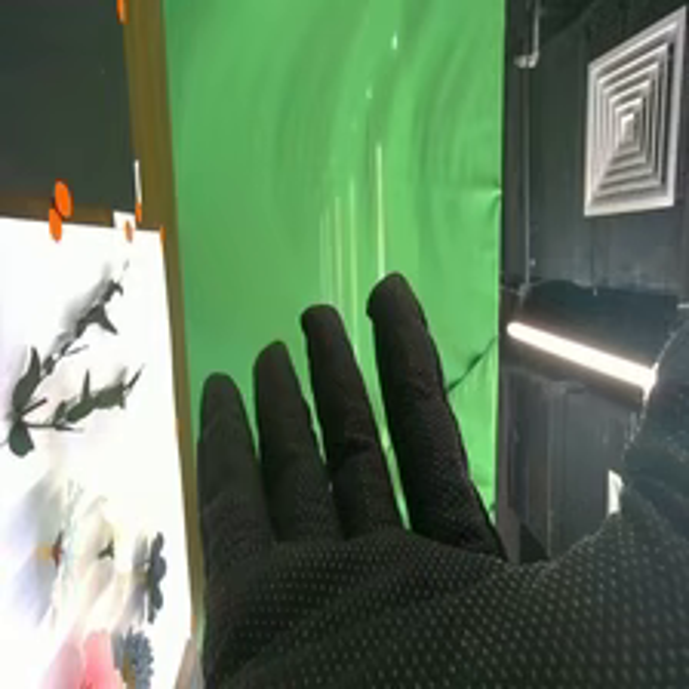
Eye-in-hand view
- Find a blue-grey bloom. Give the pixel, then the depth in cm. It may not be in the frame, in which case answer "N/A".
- (136, 659), 28 centimeters
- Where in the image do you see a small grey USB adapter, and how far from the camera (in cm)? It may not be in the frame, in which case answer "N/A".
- N/A
